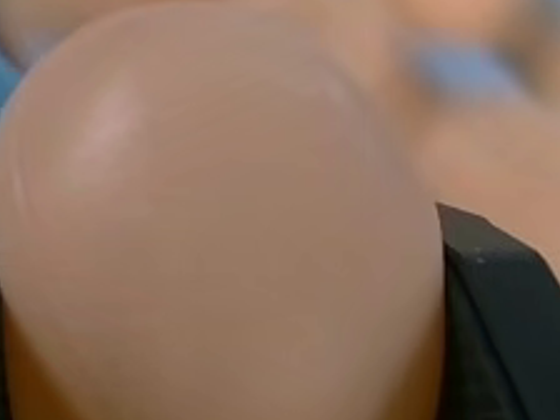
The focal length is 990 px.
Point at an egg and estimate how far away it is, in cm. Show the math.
Location: (218, 241)
Edges: (5, 316), (440, 250)
Span in the image = √((440 - 5)² + (316 - 250)²) = 440 px
Actual span ≈ 3.3 cm
Distance from the camera = focal length · actual span / span in the image = 990 · 3.3 / 440 = 7.4 cm
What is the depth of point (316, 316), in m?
0.070
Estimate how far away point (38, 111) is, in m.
0.079
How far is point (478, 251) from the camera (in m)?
0.077
